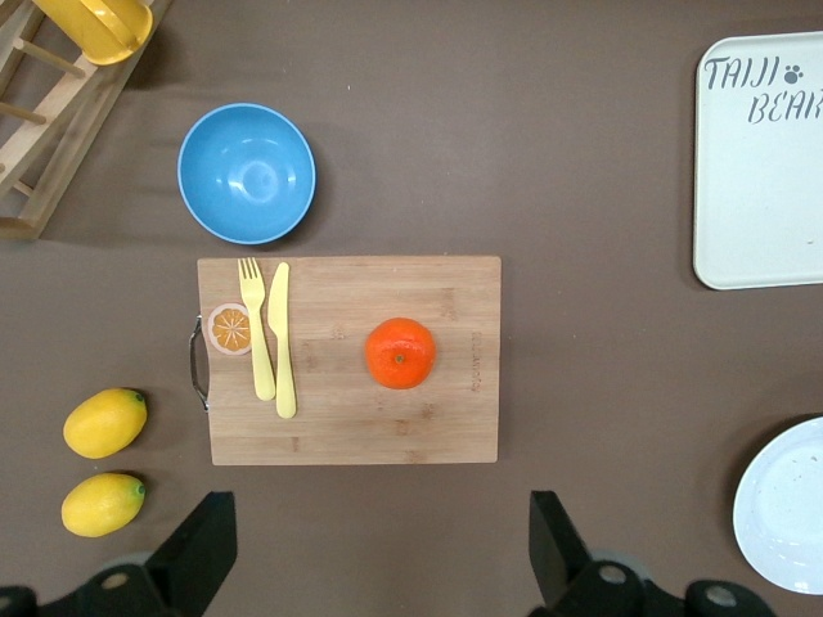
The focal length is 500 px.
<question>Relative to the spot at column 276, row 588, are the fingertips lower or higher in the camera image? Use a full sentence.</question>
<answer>In the camera image, the fingertips appear higher than the spot at column 276, row 588.</answer>
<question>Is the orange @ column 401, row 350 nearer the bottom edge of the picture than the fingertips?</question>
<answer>No.</answer>
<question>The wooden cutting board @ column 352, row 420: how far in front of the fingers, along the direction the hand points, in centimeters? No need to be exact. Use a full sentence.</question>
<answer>To be level with the wooden cutting board @ column 352, row 420, the gripper must still advance 40 centimeters.</answer>
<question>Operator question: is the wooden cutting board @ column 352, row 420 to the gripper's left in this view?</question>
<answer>yes</answer>
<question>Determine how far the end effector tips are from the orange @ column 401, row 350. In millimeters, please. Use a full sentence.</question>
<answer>From the end effector fingertips to the orange @ column 401, row 350 it is 333 millimeters.</answer>
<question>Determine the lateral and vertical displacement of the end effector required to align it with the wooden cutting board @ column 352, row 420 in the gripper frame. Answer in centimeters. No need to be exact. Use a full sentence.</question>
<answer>To center the wooden cutting board @ column 352, row 420 on the tool axis, the gripper moves 6 centimeters left and 9 centimeters down.</answer>
